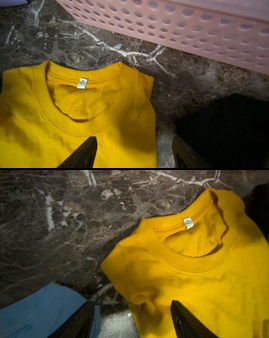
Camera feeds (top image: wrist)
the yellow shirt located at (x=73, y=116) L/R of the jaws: left
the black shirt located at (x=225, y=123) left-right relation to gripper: right
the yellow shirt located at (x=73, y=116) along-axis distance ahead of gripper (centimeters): 4.7
